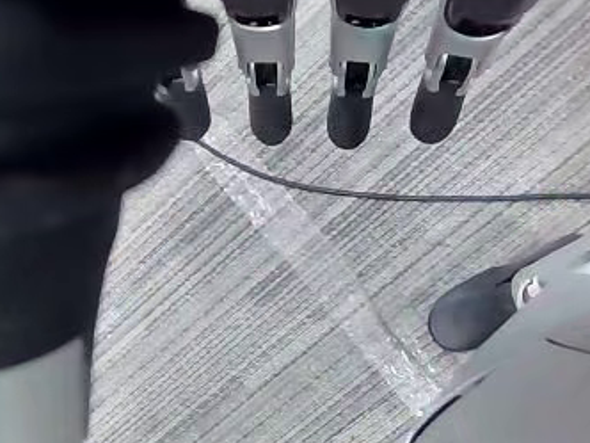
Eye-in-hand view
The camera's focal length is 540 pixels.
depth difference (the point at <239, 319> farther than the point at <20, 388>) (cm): 56.5
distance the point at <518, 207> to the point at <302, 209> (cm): 22.4
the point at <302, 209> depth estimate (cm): 61.1
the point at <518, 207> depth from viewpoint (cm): 56.4
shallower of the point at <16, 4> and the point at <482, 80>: point at <16, 4>
